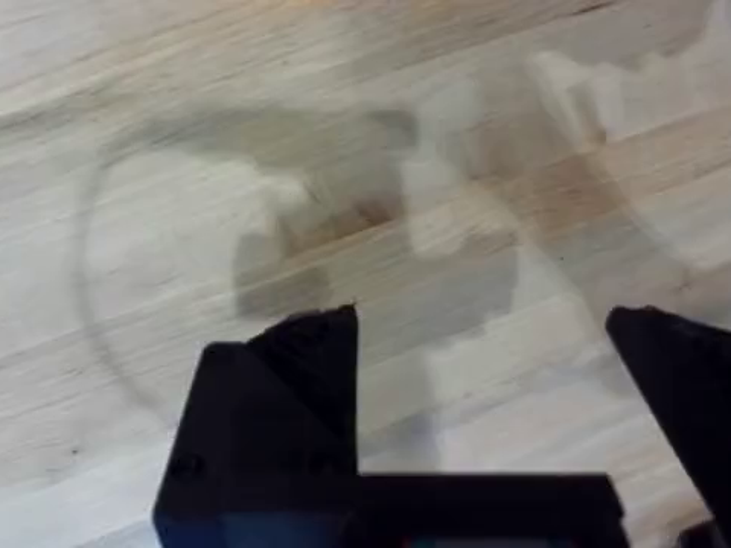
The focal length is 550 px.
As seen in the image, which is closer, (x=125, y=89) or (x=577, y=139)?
(x=125, y=89)

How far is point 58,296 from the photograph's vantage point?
350mm

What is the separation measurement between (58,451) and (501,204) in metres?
0.342

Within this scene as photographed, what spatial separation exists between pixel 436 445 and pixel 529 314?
117mm

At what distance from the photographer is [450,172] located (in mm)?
379

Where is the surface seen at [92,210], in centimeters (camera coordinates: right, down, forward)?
(-17.1, -4.0, 34.6)

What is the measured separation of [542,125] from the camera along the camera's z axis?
0.384m

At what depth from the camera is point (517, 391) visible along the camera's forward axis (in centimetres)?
41.0

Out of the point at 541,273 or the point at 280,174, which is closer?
the point at 280,174

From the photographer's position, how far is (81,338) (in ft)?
1.168

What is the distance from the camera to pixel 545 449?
16.58 inches

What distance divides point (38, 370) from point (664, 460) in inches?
18.22

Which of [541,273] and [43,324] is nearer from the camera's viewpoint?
[43,324]

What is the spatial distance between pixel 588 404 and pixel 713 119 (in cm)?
22.6

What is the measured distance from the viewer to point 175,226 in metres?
0.355

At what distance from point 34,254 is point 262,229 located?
0.142 meters

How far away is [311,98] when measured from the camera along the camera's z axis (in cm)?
35.7

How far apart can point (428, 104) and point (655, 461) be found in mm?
328

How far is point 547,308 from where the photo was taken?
15.90 inches

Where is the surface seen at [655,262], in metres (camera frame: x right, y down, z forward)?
(0.214, -0.008, 0.412)

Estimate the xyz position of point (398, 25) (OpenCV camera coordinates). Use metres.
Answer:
(0.021, -0.160, 0.359)
